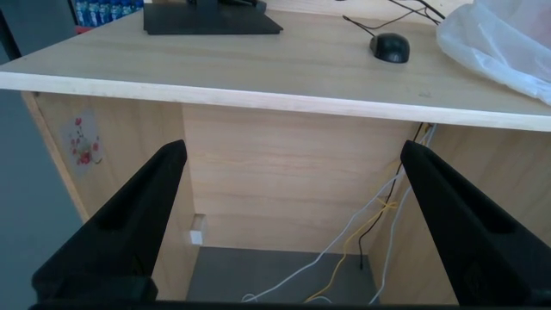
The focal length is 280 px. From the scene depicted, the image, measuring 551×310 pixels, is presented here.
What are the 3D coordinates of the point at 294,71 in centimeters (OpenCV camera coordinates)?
(1.6, -10.3, 32.2)

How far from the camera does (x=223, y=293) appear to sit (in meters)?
1.007

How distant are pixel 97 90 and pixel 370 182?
0.828m

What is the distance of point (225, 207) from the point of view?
1.005 meters

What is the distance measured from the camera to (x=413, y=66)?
38.7cm

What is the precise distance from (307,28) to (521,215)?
521mm

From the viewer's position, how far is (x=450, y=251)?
97 mm

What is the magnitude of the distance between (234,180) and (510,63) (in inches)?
29.67

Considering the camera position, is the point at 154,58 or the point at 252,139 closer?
the point at 154,58

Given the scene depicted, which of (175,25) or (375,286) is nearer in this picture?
(175,25)

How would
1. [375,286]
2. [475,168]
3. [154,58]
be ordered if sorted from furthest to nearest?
1. [375,286]
2. [475,168]
3. [154,58]

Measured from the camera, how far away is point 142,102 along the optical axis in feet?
1.713

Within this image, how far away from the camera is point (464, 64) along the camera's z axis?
363 mm

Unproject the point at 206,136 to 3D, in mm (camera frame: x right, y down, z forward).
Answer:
(-214, -73, 813)

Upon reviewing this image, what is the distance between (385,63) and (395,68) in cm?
2.0

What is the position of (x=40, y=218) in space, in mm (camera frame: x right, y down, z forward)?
(-995, 234, 1131)

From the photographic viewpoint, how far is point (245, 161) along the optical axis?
877mm

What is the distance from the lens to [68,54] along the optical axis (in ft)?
1.007

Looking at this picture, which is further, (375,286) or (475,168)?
(375,286)

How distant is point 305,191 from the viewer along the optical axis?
37.64 inches

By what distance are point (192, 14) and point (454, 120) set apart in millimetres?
419

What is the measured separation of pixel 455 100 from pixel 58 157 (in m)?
0.487

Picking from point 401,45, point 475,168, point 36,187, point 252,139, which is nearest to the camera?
point 401,45
